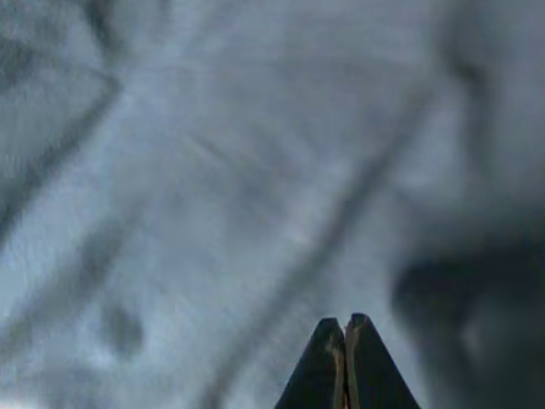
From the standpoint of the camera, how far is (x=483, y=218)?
118 mm

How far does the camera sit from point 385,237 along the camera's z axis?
131 millimetres

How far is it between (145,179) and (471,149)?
11.3 cm

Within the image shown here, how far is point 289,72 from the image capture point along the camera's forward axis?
14.4cm

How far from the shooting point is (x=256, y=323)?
6.04 inches

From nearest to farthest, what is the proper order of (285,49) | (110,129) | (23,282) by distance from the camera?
(285,49) < (110,129) < (23,282)

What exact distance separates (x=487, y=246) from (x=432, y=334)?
2.9cm

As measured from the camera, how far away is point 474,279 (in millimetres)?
119

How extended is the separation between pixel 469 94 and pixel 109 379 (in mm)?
160

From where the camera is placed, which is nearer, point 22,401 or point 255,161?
point 255,161

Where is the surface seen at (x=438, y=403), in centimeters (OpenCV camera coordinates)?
(4.5, 5.4, 12.4)

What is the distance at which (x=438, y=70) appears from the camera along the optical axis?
0.399 feet

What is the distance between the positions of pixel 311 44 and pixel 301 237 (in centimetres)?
5.9

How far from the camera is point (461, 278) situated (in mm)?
121

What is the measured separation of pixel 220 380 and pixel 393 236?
77 mm

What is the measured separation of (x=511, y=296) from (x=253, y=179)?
83mm

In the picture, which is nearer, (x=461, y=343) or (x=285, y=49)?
(x=461, y=343)

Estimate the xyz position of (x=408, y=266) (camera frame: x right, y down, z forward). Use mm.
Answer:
(38, 17, 128)

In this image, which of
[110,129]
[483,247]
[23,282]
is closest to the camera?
[483,247]

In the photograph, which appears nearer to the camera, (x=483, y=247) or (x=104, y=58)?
(x=483, y=247)

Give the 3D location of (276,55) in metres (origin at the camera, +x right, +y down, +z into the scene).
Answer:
(0.002, -0.047, 0.146)

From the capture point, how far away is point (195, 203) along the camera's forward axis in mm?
164

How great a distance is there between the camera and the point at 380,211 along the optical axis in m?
0.131
